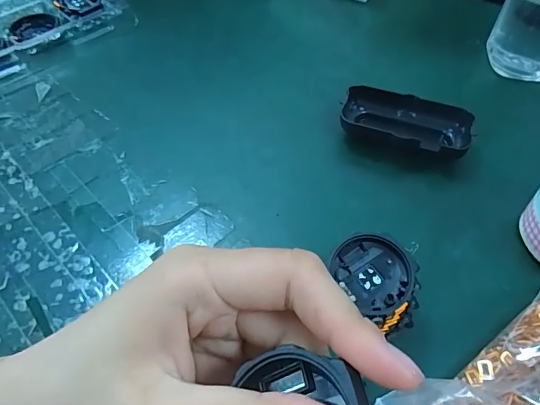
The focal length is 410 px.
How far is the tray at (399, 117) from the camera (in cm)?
35.8
